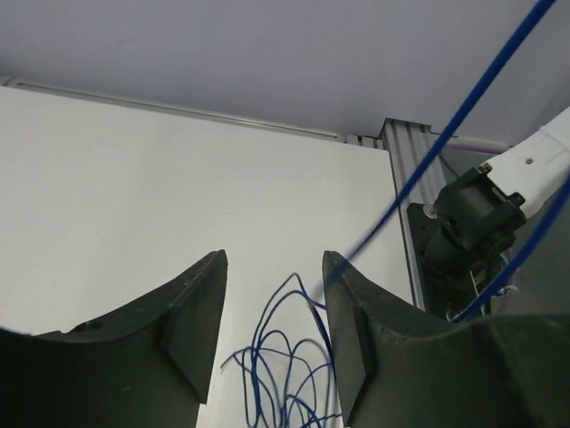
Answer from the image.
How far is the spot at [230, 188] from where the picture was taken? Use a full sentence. Along the camera's viewing axis, the spot at [230, 188] is 0.512 meters out.
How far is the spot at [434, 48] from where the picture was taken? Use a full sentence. Along the camera's viewing axis, the spot at [434, 48] is 0.556 meters out.
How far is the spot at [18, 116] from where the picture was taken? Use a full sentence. Along the camera's viewing axis, the spot at [18, 116] is 0.543 meters out.
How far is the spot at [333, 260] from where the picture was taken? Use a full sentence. Along the camera's viewing axis, the spot at [333, 260] is 0.128 meters out.
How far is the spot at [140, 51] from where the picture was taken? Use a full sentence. Along the camera's viewing axis, the spot at [140, 51] is 0.591 meters out.
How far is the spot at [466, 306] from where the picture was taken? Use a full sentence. Along the camera's viewing axis, the spot at [466, 306] is 0.433 meters out.
